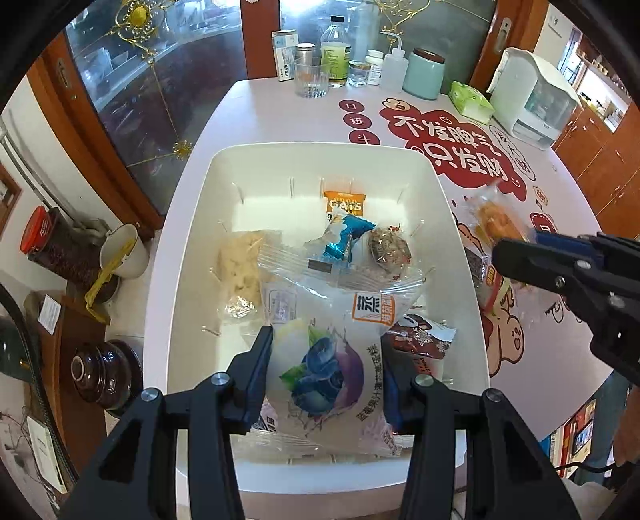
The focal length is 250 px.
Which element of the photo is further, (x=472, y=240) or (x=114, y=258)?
(x=114, y=258)

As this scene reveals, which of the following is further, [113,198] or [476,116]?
[113,198]

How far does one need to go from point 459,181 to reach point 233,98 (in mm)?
513

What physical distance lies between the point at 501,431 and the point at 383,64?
681mm

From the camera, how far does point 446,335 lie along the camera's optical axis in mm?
184

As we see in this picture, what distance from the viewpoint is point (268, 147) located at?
0.236 m

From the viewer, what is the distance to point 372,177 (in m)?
0.276

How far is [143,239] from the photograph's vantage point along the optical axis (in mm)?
1038

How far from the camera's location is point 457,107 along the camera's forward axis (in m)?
0.477

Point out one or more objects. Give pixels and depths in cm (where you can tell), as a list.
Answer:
- green tissue pack (470, 100): 42.7 cm
- pot (108, 368)
- glass (312, 78)
- white blueberry-print snack packet (332, 360): 8.4 cm
- white appliance (532, 96)
- teal canister (424, 74): 42.1 cm

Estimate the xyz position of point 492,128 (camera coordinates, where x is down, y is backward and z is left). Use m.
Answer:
(-0.399, -0.471, -0.485)

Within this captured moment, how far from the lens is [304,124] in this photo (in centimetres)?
38.9

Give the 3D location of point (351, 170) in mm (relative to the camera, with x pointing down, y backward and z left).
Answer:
(-118, -268, -38)

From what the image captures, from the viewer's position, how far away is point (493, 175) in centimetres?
37.0

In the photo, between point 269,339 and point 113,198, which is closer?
point 269,339

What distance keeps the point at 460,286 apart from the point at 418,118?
0.435 m

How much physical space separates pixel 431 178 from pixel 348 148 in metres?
0.096

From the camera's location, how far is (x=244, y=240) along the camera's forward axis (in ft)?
0.804
